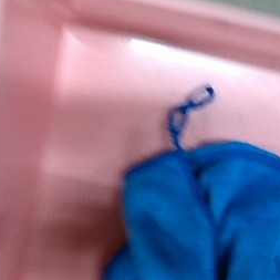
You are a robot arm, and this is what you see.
How much distance lies between the royal-blue cloth at pixel (x=212, y=250) and the point at (x=141, y=72), point to point? Reply in plain English.
About 11.9 cm apart.
Find the depth of the royal-blue cloth at pixel (x=212, y=250). Reply in plain English.
The royal-blue cloth at pixel (x=212, y=250) sits about 25.0 cm away.
Could you check which is nearer to the camera, the point at (x=40, y=143) or the pink bin at pixel (x=11, y=104)? Reply in plain English.
The pink bin at pixel (x=11, y=104), it seems.
Range to the point at (x=267, y=226)? Reply in plain English.
Roughly 25.4 cm.
how far between the pink bin at pixel (x=11, y=104) and the point at (x=163, y=17)
Reply in plain English.
Around 8.7 cm.
